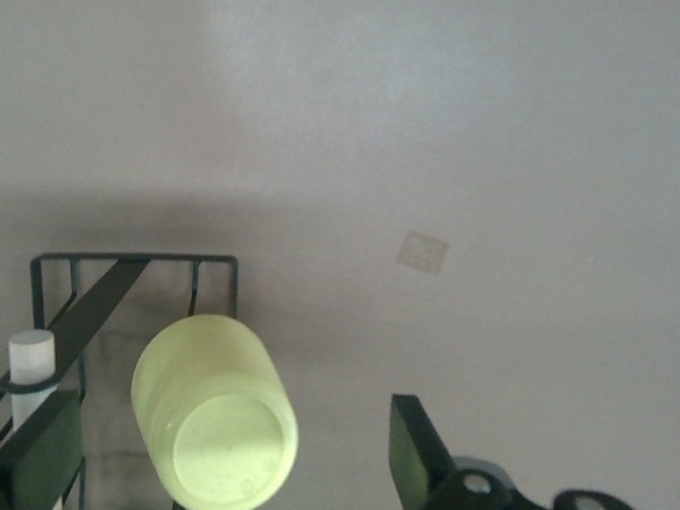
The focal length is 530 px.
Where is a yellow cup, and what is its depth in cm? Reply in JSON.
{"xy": [219, 411], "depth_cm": 20.2}
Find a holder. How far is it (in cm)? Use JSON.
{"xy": [129, 274], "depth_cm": 30.3}
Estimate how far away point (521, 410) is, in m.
0.367
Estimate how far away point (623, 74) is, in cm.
33.5
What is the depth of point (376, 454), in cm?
36.8
